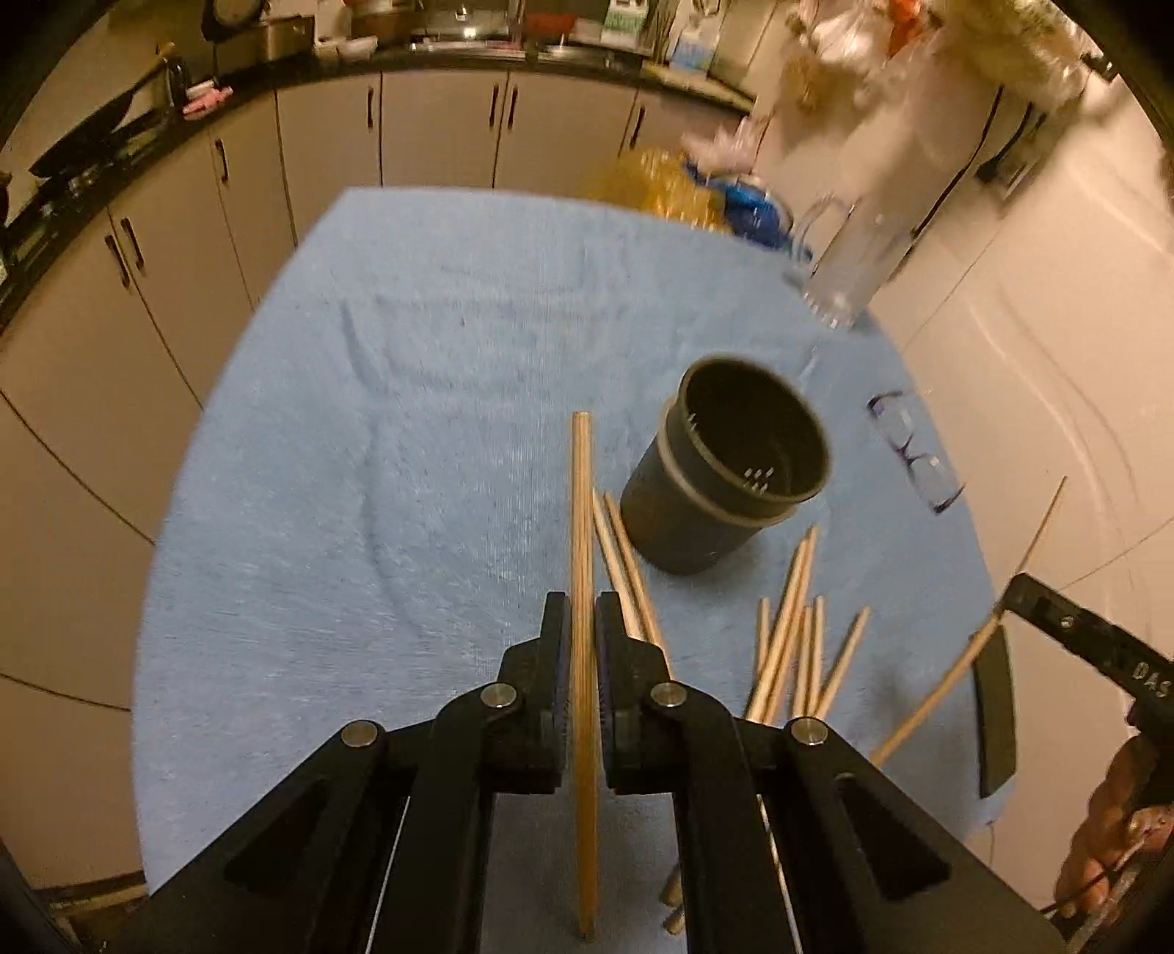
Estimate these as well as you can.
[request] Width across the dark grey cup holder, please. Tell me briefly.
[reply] Around 71 millimetres, I'd say.
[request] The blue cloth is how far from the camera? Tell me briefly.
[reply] Maybe 255 millimetres.
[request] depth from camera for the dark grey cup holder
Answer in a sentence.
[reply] The camera is 173 millimetres from the dark grey cup holder.
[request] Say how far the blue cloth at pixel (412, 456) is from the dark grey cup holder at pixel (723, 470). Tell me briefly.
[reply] Estimated: 178 millimetres.
